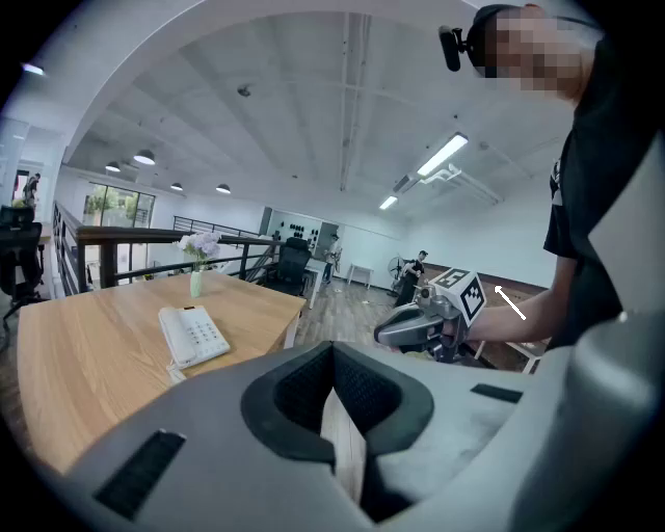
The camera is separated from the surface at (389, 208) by 5.4 m.
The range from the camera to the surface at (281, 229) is 5.7 m.
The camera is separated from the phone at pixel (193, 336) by 0.3 m.
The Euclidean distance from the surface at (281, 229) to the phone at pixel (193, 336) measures 5.8 m.
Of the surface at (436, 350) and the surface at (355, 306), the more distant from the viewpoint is the surface at (355, 306).
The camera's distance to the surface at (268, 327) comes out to 0.6 m.
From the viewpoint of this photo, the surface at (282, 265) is 2.5 m away.
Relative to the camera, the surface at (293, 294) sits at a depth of 2.1 m.
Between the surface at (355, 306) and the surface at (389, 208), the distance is 4.0 m.
